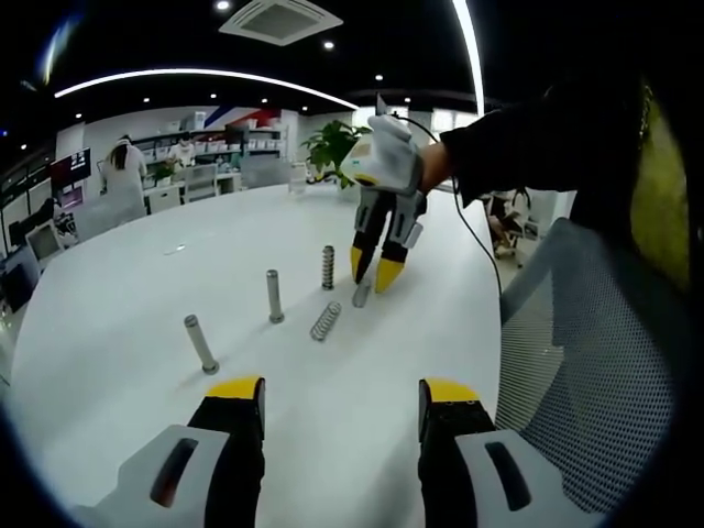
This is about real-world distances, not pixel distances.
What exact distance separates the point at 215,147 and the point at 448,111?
17.739 feet

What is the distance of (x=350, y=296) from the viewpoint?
0.296 m

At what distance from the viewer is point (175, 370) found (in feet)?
0.522

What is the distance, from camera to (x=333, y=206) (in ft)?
2.591

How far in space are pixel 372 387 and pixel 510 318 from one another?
9.74 inches

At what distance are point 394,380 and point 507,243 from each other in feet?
10.758

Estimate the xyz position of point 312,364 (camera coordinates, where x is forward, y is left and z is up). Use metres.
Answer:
(0.193, 0.030, -0.081)

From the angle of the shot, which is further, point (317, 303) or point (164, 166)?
point (164, 166)

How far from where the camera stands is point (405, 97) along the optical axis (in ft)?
13.661

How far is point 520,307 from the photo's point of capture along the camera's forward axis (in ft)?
0.893

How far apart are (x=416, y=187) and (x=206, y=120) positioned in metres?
6.029

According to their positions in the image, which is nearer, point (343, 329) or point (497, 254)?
point (343, 329)

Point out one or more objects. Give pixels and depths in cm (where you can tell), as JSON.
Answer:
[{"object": "mesh chair", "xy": [594, 364]}, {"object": "spring", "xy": [328, 267], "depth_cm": 29.3}]

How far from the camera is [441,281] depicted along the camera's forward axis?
346 mm

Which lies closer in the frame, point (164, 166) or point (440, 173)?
point (440, 173)

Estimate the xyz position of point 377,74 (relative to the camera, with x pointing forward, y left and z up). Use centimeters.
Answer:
(342.6, -62.5, 405.5)

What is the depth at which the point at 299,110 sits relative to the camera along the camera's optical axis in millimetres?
5743

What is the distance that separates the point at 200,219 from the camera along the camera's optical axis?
2.016 ft
